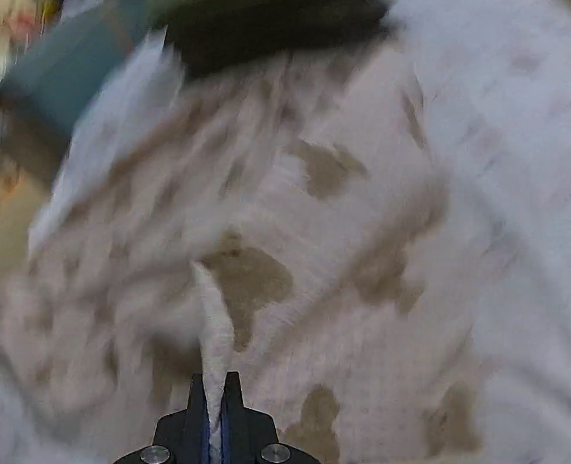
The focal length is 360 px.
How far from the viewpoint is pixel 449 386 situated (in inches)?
6.91

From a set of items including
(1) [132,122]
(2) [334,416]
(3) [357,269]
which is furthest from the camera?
(1) [132,122]

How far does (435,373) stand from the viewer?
0.183 meters

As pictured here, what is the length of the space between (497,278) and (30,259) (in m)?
0.487

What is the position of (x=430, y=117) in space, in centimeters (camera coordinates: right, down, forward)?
(13.8, -11.0, 31.0)

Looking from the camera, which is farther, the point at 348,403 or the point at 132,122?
the point at 132,122

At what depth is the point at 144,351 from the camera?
0.214 meters

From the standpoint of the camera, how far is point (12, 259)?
57.74 inches

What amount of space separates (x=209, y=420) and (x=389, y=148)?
0.277 meters

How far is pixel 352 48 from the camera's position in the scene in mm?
428

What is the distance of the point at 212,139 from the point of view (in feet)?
1.254

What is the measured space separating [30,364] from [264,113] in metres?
0.359

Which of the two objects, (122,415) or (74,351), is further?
(74,351)

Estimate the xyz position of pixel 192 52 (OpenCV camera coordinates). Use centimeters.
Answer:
(-11.5, -25.6, 45.2)

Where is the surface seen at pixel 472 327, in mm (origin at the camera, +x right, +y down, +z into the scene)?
(115, 51, 193)

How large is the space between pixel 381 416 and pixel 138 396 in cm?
15.0

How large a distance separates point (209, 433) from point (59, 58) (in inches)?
29.43

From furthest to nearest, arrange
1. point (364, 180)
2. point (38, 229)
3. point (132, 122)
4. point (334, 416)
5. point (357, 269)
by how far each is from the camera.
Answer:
point (132, 122) → point (38, 229) → point (364, 180) → point (357, 269) → point (334, 416)

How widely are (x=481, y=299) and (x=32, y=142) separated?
672 mm

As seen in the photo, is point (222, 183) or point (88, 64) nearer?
point (222, 183)

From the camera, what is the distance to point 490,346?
181 millimetres

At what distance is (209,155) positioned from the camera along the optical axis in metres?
0.370

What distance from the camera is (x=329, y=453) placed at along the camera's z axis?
6.56 inches
